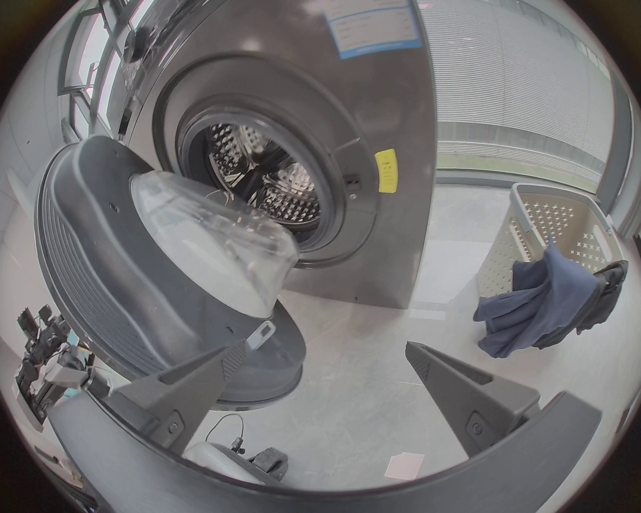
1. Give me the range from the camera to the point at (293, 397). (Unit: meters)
It's roughly 0.460 m from the lens.
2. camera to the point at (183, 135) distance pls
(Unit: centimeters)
It's about 19.1 cm away.
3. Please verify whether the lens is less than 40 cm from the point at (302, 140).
Yes.
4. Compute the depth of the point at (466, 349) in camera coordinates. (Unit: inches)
That's 14.7 in.
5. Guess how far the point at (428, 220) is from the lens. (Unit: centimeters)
Maybe 21.2 cm.
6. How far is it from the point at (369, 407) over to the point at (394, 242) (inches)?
Looks like 18.2 in.
